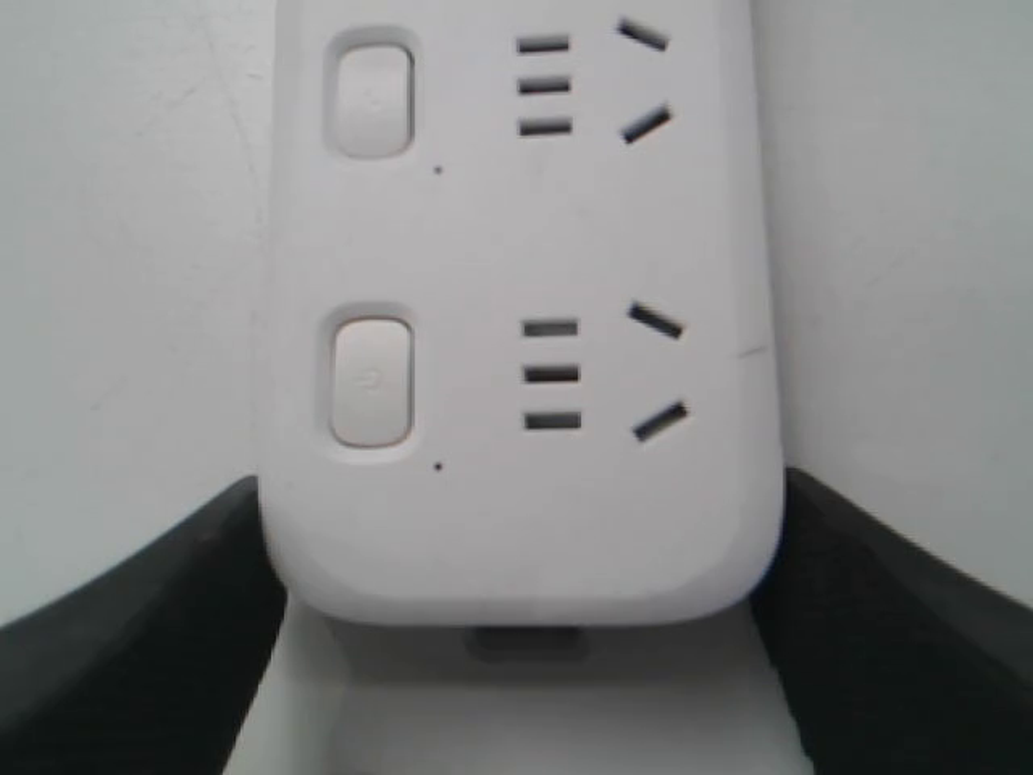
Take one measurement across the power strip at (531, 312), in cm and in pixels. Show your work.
Physical size ≈ 6.3 cm
Edges: (268, 312), (769, 312)
Size in pixels = 769 − 268 = 501 px
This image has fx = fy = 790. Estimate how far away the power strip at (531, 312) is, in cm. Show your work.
Distance from the camera = focal length × physical size / size in pixels = 790 × 6.3 / 501 = 9.9 cm
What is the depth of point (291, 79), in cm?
10.9
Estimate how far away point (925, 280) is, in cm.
13.3
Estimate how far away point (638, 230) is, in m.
0.099
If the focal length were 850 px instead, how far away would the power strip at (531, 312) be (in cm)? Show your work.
Distance from the camera = focal length × physical size / size in pixels = 850 × 6.3 / 501 = 10.7 cm
